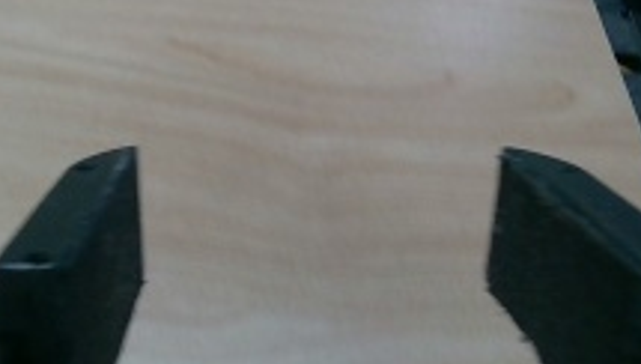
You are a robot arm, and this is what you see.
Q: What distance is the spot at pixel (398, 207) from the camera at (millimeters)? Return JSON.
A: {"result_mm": 191}
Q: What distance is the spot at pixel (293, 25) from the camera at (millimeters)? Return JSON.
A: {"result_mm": 227}
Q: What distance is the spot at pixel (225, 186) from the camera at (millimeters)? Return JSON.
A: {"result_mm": 185}
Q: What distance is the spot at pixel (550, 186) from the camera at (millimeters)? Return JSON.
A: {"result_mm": 90}
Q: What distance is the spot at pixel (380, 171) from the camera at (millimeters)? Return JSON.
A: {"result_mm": 197}
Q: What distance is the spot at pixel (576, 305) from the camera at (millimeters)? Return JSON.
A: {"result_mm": 84}
